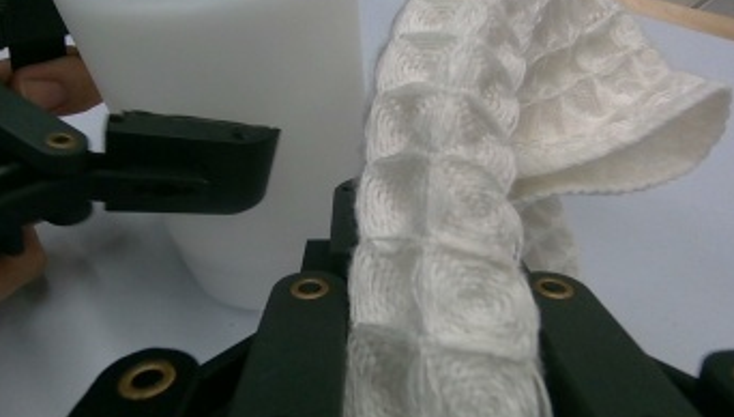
Q: What's the camera's distance to the point at (123, 362)?
A: roughly 63 mm
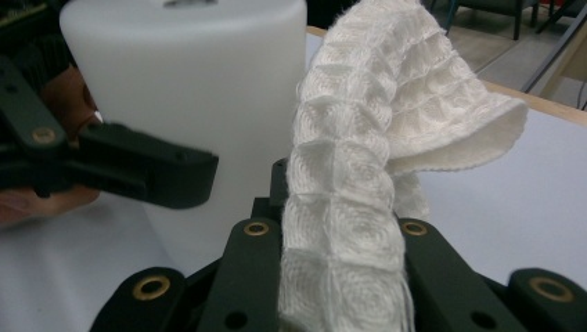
Q: What's the camera's distance to the cup at (206, 89)?
A: roughly 104 mm
